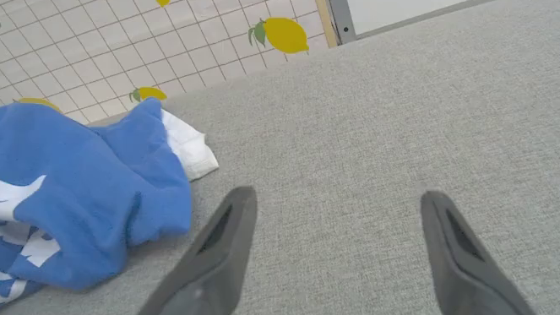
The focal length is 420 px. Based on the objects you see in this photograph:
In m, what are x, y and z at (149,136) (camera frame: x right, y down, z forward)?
(-0.091, -0.015, 0.303)

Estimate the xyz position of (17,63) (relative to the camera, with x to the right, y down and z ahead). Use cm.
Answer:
(-55.3, -19.9, 93.0)

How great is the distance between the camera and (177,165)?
0.890ft

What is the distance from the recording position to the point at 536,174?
7.73 inches

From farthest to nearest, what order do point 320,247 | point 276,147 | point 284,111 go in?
point 284,111
point 276,147
point 320,247

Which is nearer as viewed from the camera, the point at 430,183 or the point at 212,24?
the point at 430,183

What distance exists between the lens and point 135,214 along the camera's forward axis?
23.7cm

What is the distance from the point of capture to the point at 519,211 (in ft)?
0.598

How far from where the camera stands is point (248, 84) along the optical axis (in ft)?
1.264

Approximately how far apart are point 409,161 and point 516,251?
7.6 centimetres

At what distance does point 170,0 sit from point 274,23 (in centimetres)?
20.9

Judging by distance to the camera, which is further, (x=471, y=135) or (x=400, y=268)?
(x=471, y=135)

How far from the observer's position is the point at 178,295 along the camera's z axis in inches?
2.89

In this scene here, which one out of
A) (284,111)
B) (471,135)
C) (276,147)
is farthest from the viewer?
(284,111)

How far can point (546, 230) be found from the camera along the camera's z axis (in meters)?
0.173

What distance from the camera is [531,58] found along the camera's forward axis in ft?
0.900

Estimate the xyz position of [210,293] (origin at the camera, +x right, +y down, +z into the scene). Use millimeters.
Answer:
(-12, 25, 78)

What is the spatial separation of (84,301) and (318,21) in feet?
2.503

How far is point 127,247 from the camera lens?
0.240 metres

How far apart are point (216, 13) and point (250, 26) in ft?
0.235

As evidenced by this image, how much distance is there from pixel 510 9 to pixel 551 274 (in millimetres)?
279
